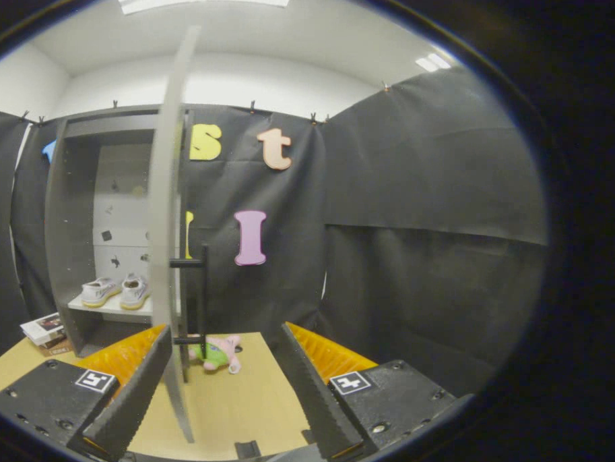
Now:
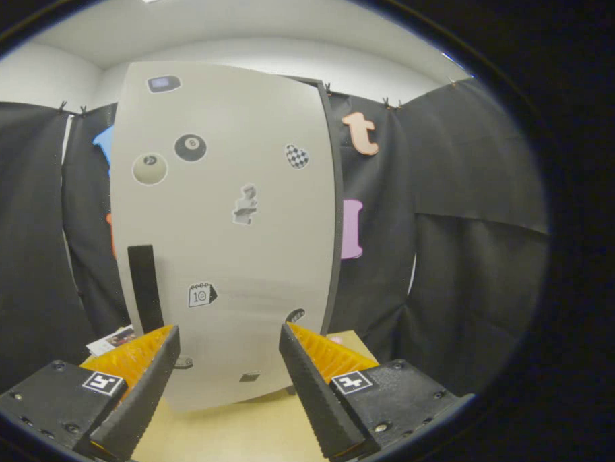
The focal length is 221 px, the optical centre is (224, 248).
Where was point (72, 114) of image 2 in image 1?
[31, 123]
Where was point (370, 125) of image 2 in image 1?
[286, 141]
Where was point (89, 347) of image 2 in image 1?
[24, 328]
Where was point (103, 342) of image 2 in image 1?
[33, 324]
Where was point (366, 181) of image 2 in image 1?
[274, 194]
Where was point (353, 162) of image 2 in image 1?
[263, 176]
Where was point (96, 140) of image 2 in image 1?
[46, 149]
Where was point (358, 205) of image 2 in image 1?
[261, 216]
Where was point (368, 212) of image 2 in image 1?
[273, 222]
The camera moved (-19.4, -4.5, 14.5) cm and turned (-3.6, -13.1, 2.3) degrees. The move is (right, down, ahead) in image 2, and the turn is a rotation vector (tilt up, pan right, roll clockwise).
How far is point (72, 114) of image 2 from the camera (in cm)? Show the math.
Match in image 1: (31, 123)
Lens distortion: too large to triangulate
Estimated depth ≈ 84.7 cm
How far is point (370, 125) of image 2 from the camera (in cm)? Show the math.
Match in image 1: (286, 141)
Lens distortion: too large to triangulate
Estimated depth ≈ 77.4 cm
